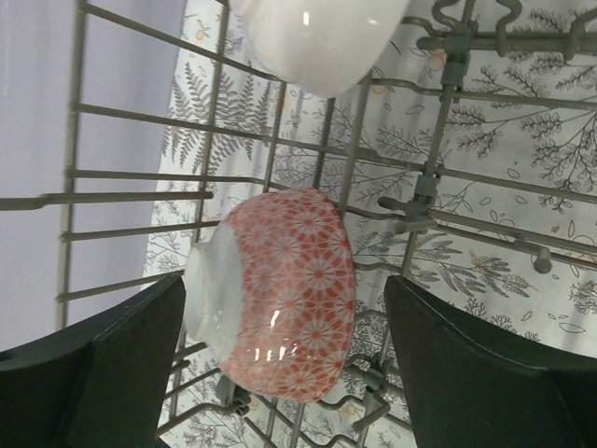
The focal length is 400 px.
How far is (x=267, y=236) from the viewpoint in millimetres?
178

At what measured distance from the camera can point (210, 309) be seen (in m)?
0.18

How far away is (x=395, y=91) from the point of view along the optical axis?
0.26 metres

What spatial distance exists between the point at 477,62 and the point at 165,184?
278mm

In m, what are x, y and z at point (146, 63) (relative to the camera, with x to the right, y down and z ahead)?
(-0.150, -0.158, 0.394)

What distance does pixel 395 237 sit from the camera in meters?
0.26

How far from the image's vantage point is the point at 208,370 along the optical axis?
1.182ft

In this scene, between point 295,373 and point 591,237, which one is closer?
point 295,373

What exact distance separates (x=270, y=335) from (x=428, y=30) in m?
0.19

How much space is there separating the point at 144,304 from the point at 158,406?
0.109ft

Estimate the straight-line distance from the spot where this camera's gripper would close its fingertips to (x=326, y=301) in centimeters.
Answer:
2.9

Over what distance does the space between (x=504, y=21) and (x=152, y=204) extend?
32.6cm

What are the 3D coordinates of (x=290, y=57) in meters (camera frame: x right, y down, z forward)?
(-0.004, -0.076, 0.183)

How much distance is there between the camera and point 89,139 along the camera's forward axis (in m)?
0.37

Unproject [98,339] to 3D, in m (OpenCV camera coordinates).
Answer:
(-0.042, 0.024, 0.083)

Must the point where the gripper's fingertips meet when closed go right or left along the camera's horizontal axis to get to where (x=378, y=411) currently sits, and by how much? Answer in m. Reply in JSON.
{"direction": "right", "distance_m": 0.051}

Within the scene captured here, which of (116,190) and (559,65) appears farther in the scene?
(116,190)

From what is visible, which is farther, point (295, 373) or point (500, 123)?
point (500, 123)

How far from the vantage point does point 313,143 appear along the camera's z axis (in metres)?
0.29

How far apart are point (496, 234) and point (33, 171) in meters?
0.36

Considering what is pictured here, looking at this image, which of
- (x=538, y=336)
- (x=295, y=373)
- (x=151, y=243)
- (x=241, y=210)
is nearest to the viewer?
(x=295, y=373)

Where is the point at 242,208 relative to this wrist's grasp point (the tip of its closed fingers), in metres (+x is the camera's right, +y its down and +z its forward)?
(-0.023, -0.028, 0.048)

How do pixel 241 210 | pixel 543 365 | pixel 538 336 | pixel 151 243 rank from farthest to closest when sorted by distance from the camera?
1. pixel 151 243
2. pixel 538 336
3. pixel 241 210
4. pixel 543 365

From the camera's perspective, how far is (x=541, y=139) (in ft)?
0.71

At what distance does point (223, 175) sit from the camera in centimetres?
34.0

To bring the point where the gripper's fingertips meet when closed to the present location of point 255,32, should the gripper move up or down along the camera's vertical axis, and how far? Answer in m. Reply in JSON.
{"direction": "up", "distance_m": 0.109}

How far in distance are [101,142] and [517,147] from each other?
0.35 meters
